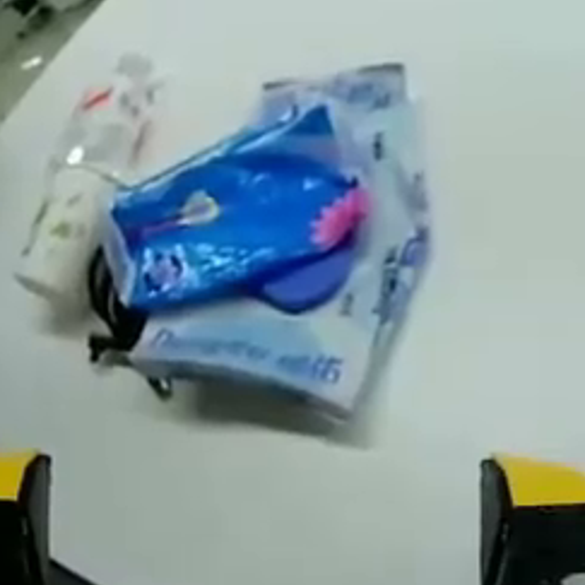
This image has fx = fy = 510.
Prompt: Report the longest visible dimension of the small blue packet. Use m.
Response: Roughly 0.131 m at its longest.

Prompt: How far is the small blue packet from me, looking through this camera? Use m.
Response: The small blue packet sits about 0.266 m away.

